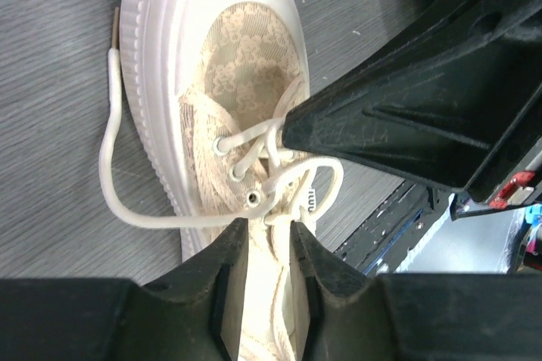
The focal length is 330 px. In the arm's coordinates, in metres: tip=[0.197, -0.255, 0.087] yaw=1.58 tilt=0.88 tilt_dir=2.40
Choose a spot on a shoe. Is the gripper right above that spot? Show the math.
Shoe: at (211, 57)
Spot straight below the gripper: (251, 215)
Error right in the image: about -0.010 m
Error up in the image: about 0.072 m
Image right, in the arm's axes = (cos(yaw), sin(yaw)) = (cos(1.58), sin(1.58)) = (-0.009, 1.000)
Image up, in the arm's axes = (-sin(yaw), cos(yaw)) = (-1.000, -0.009)
Move = error right * image right + error up * image up = -0.010 * (-0.009, 1.000) + 0.072 * (-1.000, -0.009) = (-0.072, -0.011) m
Goal = tip + move = (0.197, -0.255) + (-0.072, -0.011) = (0.125, -0.266) m
Length of the move = sqrt((-0.072)^2 + (-0.011)^2) = 0.073 m
Lined up (within 0.02 m)? 0.073 >= 0.02, so no
